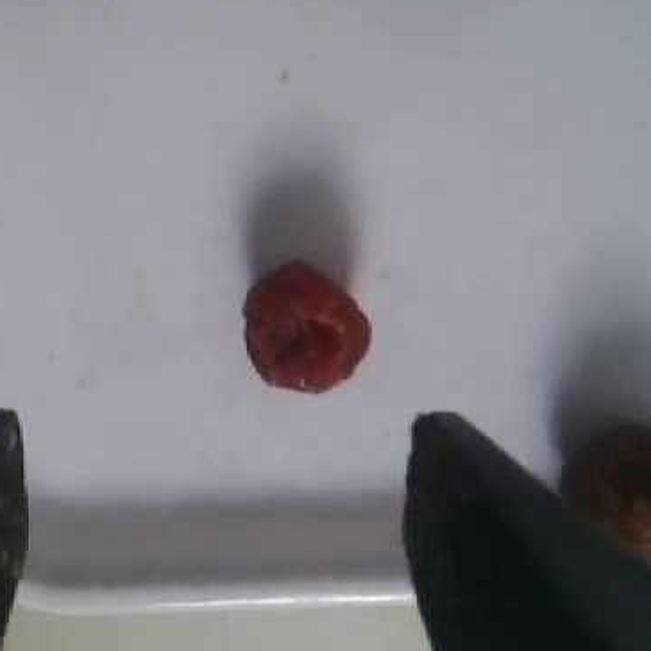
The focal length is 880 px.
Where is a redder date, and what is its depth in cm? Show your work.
Position in the image: (308, 328)
Edge pixels: (253, 284), (347, 377)
Apparent span = √((347 − 253)² + (377 − 284)²) = 132 px
True span ≈ 2.5 cm
Distance = focal length × true span / apparent span = 880 × 2.5 / 132 = 16.7 cm
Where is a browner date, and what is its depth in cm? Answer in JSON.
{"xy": [648, 489], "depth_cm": 16.5}
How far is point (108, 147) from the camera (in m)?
0.182
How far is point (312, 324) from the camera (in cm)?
16.6
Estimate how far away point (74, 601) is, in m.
0.197
